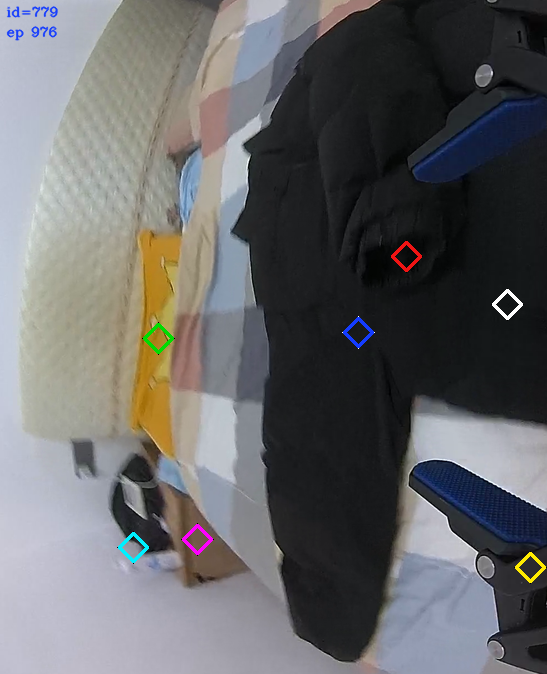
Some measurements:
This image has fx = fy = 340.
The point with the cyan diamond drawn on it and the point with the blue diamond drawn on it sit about 130.4 cm from each other.
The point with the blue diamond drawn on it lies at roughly 36.7 cm from the camera.
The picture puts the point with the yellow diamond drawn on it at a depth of 4.6 cm.
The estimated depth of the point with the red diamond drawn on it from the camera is 27.4 cm.
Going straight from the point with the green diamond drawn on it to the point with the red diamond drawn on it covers 76.0 cm.
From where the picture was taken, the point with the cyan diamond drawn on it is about 110.1 cm away.
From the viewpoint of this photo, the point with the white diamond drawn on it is 22.8 cm away.
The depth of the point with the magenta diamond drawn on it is 95.1 cm.
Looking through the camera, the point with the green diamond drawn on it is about 89.8 cm away.
